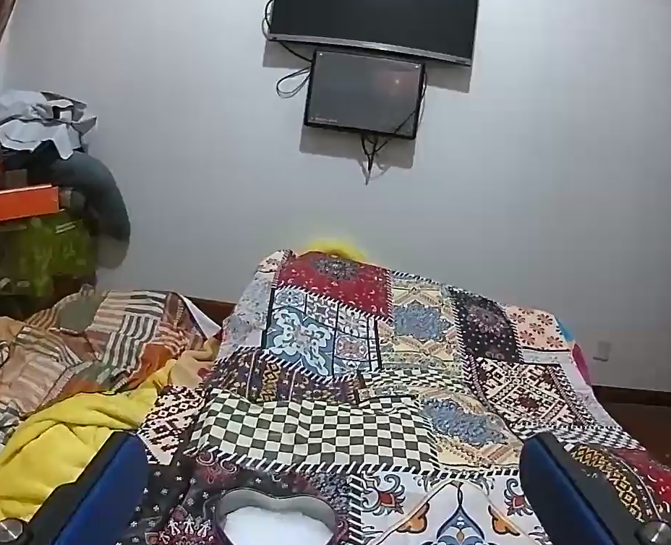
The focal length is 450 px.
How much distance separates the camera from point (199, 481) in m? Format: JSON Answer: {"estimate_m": 0.36}
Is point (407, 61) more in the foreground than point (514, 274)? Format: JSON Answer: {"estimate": true}
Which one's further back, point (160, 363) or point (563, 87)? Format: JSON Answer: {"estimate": "point (563, 87)"}
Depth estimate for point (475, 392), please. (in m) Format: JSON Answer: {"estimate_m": 0.74}
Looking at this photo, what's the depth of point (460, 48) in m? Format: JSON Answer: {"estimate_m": 1.41}
